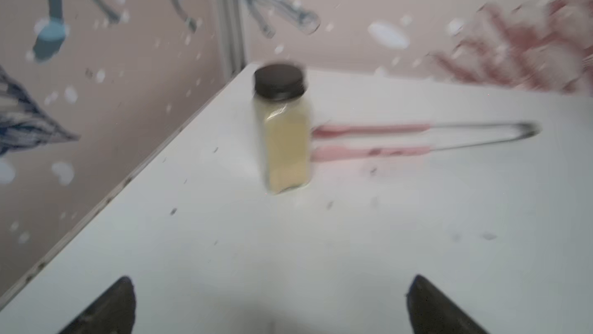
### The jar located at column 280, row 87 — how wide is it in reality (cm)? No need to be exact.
4

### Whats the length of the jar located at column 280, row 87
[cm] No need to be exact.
11

